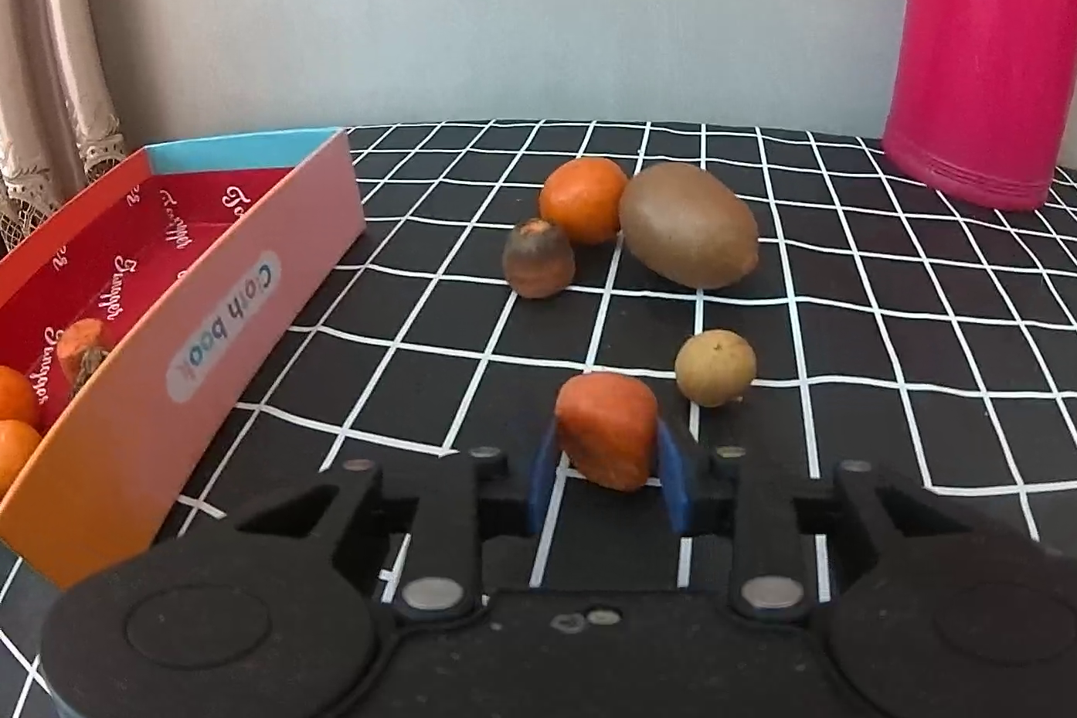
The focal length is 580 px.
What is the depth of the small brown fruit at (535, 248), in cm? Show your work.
Physical span ≈ 3.3 cm
Edges: (531, 219), (544, 298)
Span in pixels = √((544 − 531)² + (298 − 219)²) = 80 px
Distance = focal length × physical span / span in pixels = 580 × 3.3 / 80 = 23.9 cm
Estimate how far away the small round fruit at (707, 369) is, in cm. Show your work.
Physical span ≈ 2.6 cm
Edges: (677, 381), (754, 353)
Span in pixels = √((754 − 677)² + (381 − 353)²) = 82 px
Distance = focal length × physical span / span in pixels = 580 × 2.6 / 82 = 18.4 cm
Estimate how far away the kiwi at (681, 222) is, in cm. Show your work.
Physical span ≈ 6.1 cm
Edges: (631, 179), (745, 276)
Span in pixels = √((745 − 631)² + (276 − 179)²) = 150 px
Distance = focal length × physical span / span in pixels = 580 × 6.1 / 150 = 23.6 cm
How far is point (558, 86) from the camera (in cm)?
43.5
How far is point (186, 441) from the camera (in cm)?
15.7
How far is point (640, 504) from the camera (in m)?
0.160
